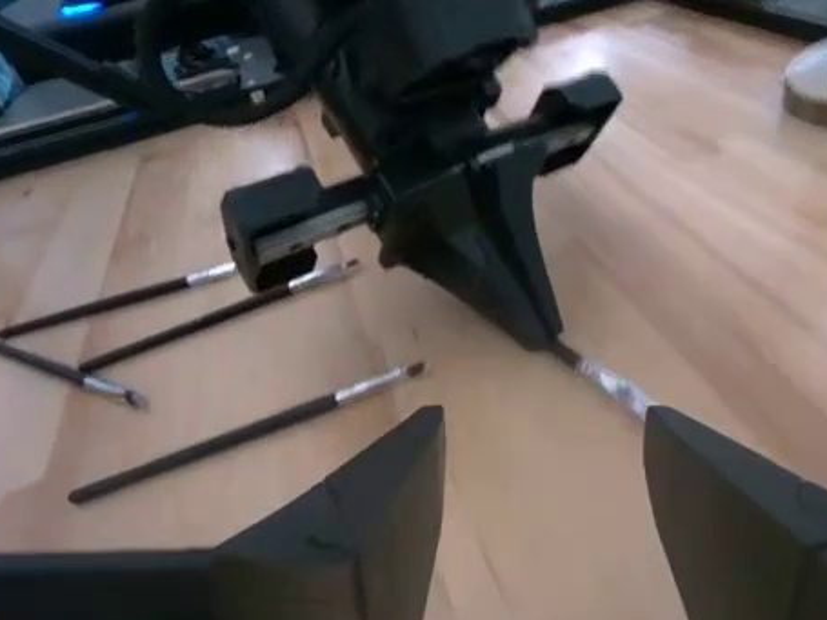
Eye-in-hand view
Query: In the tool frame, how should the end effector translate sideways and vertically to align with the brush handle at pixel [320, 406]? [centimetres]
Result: left 8.1cm / down 5.6cm
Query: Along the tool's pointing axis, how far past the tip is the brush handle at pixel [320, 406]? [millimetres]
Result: 115mm
